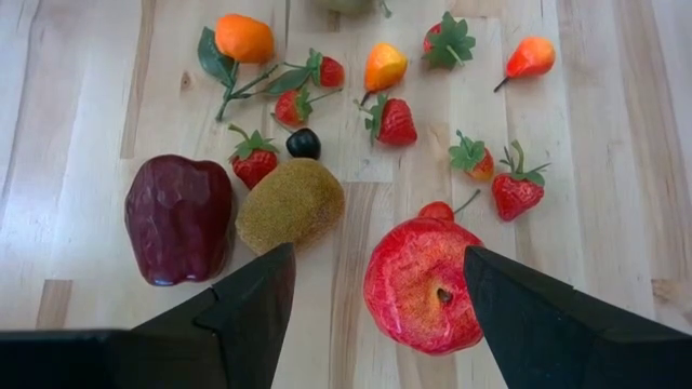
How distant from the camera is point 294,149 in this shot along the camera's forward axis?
253 mm

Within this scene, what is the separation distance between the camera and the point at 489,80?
0.896ft

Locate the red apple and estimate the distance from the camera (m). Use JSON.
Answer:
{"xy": [423, 283], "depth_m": 0.183}

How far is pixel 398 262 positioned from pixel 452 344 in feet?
0.163

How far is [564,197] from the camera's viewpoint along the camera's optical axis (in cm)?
25.2

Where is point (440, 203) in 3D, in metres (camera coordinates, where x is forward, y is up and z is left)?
(0.247, -0.004, -0.064)

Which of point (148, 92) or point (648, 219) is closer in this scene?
point (648, 219)

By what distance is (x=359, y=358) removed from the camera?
0.240m

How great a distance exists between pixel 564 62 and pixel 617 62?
0.132 ft

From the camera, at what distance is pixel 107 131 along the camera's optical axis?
28.3cm

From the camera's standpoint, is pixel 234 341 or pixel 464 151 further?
pixel 464 151

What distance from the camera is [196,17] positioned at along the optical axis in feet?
0.981

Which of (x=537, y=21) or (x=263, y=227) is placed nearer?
(x=263, y=227)

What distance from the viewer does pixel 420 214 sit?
0.249 meters

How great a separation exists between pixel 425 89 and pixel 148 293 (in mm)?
260

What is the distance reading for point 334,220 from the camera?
0.229m

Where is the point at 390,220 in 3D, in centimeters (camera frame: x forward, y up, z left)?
(25.6, -1.7, -3.0)

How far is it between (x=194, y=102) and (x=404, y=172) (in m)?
0.179
